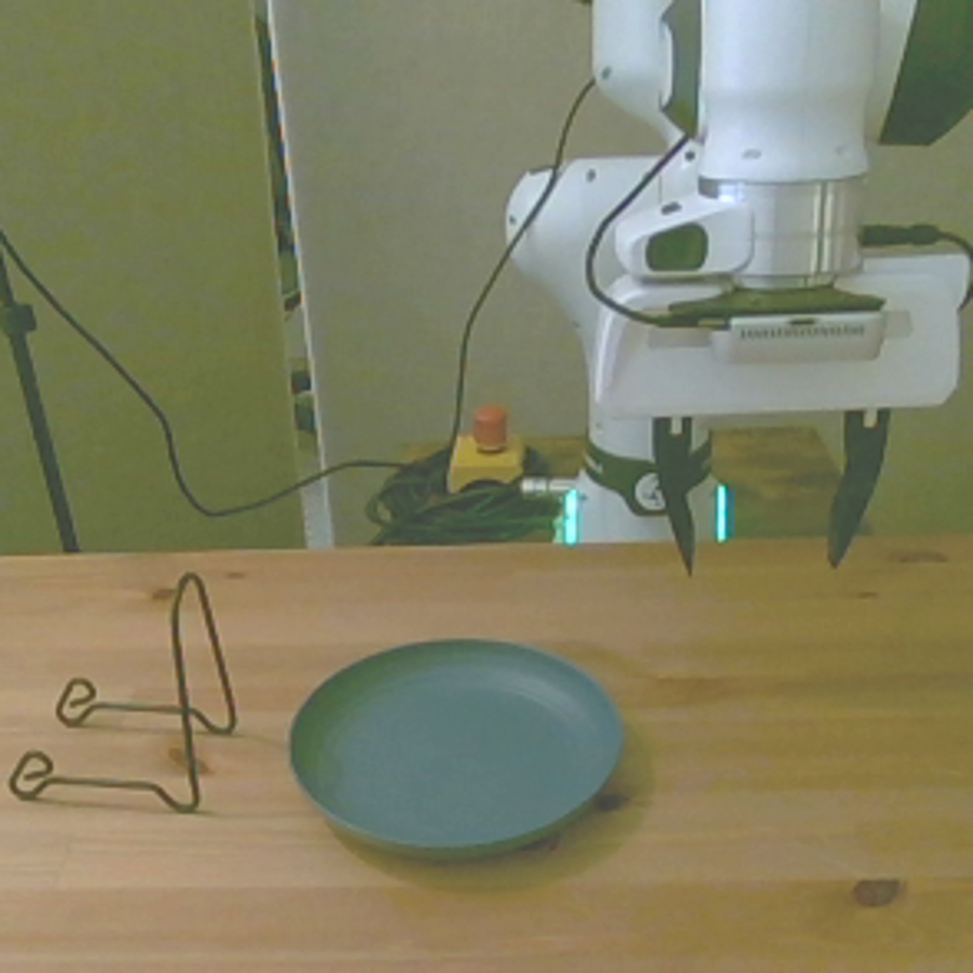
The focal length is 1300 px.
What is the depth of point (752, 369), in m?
0.705
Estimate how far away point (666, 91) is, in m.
0.699
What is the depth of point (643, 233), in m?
0.679
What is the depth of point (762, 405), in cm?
71.4
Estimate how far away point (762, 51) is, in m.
0.617
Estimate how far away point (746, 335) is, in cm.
70.0
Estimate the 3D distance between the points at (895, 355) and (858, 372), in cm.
2.0
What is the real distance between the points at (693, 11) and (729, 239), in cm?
12.5
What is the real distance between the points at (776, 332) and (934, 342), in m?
0.085
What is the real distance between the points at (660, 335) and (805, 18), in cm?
16.6
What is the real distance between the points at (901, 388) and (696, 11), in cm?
22.5
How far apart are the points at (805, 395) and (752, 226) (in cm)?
10.3
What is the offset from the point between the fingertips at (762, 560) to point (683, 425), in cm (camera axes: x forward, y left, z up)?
-4.7, 5.6, 7.3
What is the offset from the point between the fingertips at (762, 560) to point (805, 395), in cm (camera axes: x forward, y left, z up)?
-6.4, -0.8, 8.6
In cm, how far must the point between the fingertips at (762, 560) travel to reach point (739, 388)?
11.4
